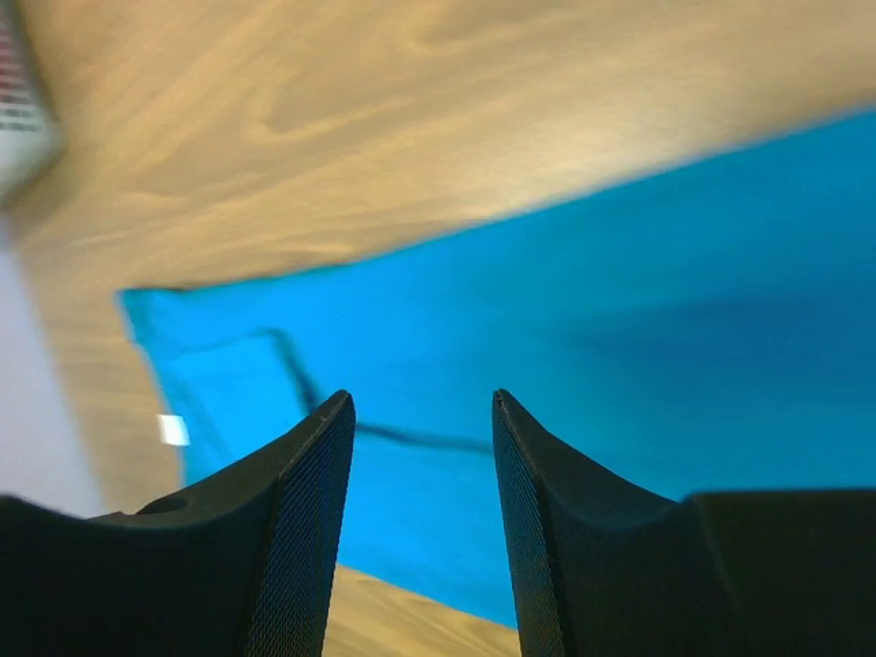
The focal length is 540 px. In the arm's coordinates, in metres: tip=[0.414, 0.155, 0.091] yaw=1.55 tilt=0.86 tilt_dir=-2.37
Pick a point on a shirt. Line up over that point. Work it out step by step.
Shirt: at (575, 315)
Spot straight below the gripper: (550, 336)
Error right in the image ≈ 0.010 m
Error up in the image ≈ 0.010 m
Image right, in the arm's axes = (cos(yaw), sin(yaw)) = (cos(1.55), sin(1.55)) = (0.021, 1.000)
Image up, in the arm's axes = (-sin(yaw), cos(yaw)) = (-1.000, 0.021)
Move = error right * image right + error up * image up = 0.010 * (0.021, 1.000) + 0.010 * (-1.000, 0.021) = (-0.010, 0.010) m
Target = tip + move = (0.414, 0.155) + (-0.010, 0.010) = (0.404, 0.165) m
Length of the move = sqrt((-0.010)^2 + 0.010^2) = 0.014 m
Already lined up (within 0.02 m)? 0.014 < 0.02, so yes
